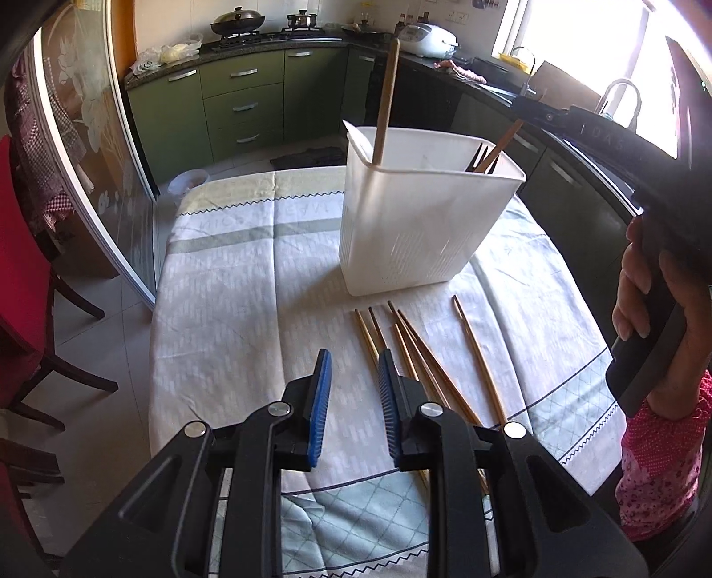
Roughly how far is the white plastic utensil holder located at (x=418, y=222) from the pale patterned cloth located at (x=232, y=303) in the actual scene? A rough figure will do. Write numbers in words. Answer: Eight inches
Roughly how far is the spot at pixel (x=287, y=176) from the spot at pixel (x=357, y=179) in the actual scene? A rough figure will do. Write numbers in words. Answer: Ten inches
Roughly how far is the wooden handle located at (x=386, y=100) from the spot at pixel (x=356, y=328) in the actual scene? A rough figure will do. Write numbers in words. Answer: Eight inches
